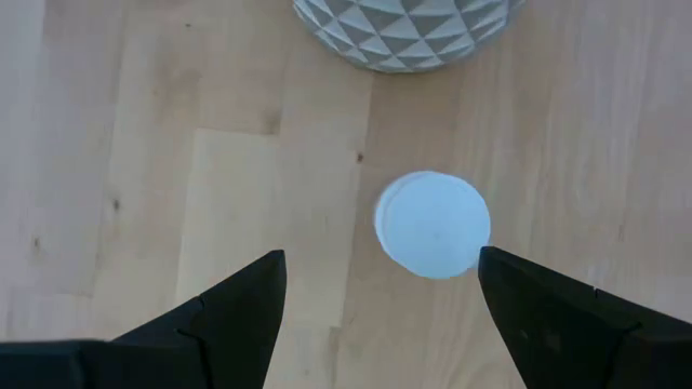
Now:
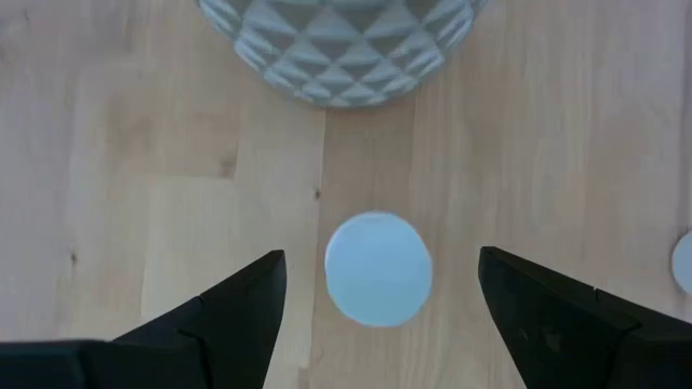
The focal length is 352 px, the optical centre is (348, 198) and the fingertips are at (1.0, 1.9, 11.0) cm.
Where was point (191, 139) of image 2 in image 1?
[236, 95]
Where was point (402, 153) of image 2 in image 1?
[446, 121]
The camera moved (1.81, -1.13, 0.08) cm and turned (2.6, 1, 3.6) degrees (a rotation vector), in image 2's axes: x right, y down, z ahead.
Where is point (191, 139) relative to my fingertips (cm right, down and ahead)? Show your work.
In image 1: (236, 95)
Lens distortion: small
Without the rotation = (236, 95) rotated by (-2.6, -1, -3.6) degrees = (225, 119)
Parallax in x = 225 − 191 = 34 px
Pixels from centre = 225 − 348 = -123 px
Depth = (focal length × move right − pixels from centre × move ahead) ÷ parallax = (352 × 1.81 − (-123) × 0.08) ÷ 34 = (637.12 − (-9.84)) ÷ 34 = 646.96 ÷ 34 = 19.0 cm
Right of the camera = (x − centre x) × depth ÷ focal length = (191 − 348) × 19.0 ÷ 352 = -8.5 cm
Down from the camera = (y − centre y) × depth ÷ focal length = (139 − 198) × 19.0 ÷ 352 = -3.2 cm
From the fingertips = (right, down, depth) − fingertips = (-8.5, -3.2, 19.0) − (1.0, 1.9, 11.0) = (-9.5, -5.1, 8.0) cm
Is that point where the fingertips would close? no
